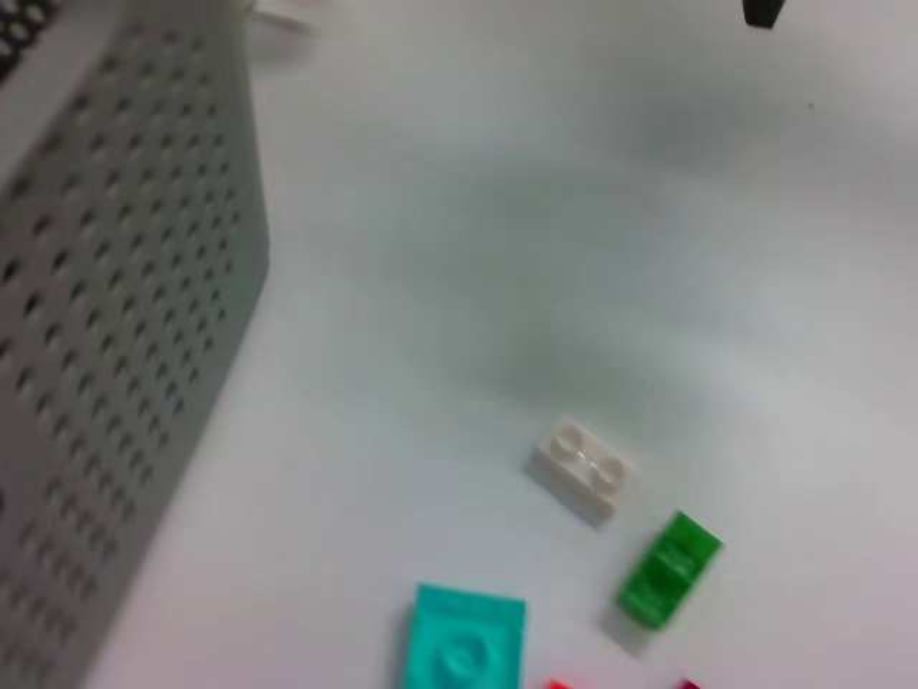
Is the white block at (597, 477) less broad than 0.04 meters?

yes

Where the green block at (466, 635) currently is, that's where the white block at (597, 477) should go; what's the move in the camera's left/right, up/down and forward/back directions?

0.041 meters left / 0.040 meters down / 0.025 meters back

